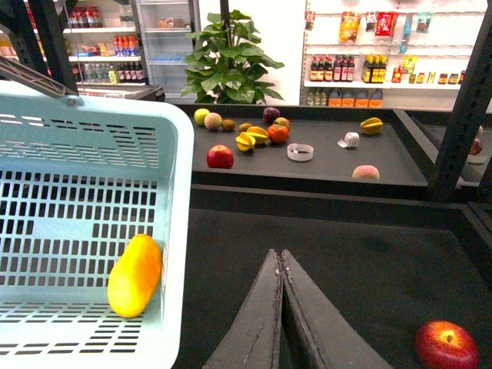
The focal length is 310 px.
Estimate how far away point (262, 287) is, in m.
0.079
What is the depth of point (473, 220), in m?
0.699
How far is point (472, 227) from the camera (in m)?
0.684
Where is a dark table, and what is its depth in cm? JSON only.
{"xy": [369, 254], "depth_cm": 70.7}
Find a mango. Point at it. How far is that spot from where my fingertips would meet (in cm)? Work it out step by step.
Where the fingertips would meet: at (270, 256), depth ~ 10.0 cm
Mango: at (135, 275), depth ~ 39.7 cm
Forward = object depth - fingertip depth = 39.7 - 10.0 = 29.7 cm
Right of the fingertips ~ -15.2 cm
Down from the fingertips ~ 9.1 cm
Total distance = sqrt(forward**2 + right**2 + down**2) = sqrt(29.7**2 + (-15.2)**2 + 9.1**2) = 34.6 cm
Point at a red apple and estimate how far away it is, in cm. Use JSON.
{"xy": [447, 344], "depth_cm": 45.3}
